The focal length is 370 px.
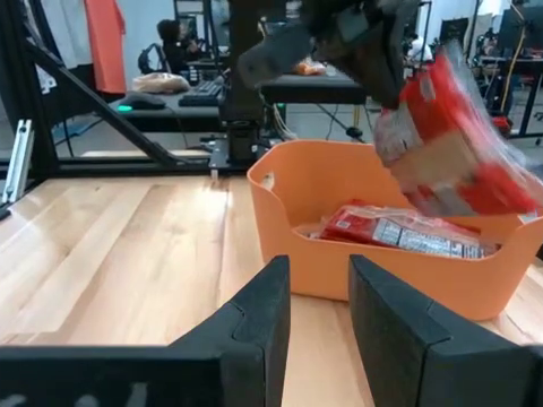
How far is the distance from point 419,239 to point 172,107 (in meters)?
0.802

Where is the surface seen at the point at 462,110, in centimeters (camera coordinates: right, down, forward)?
(12.7, -6.2, 23.7)

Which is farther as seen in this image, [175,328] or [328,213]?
[328,213]

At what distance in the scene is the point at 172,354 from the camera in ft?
0.115

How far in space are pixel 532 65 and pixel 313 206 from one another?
13.842ft

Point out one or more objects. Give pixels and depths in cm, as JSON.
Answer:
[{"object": "orange basket", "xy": [281, 215], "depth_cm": 33.0}]

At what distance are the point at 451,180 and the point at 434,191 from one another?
0.78 inches

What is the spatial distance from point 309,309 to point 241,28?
0.385 m

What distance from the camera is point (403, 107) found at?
10.66 inches

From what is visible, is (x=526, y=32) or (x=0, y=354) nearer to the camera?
(x=0, y=354)

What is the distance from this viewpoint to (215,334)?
61 millimetres

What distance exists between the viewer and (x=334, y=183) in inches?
18.99

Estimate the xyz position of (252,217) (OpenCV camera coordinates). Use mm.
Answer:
(-27, 21, 552)

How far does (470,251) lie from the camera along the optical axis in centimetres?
36.0

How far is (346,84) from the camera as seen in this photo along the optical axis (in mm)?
994

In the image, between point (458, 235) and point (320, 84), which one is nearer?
point (458, 235)

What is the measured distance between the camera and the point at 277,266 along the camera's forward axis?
96mm

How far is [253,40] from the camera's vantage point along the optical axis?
521mm
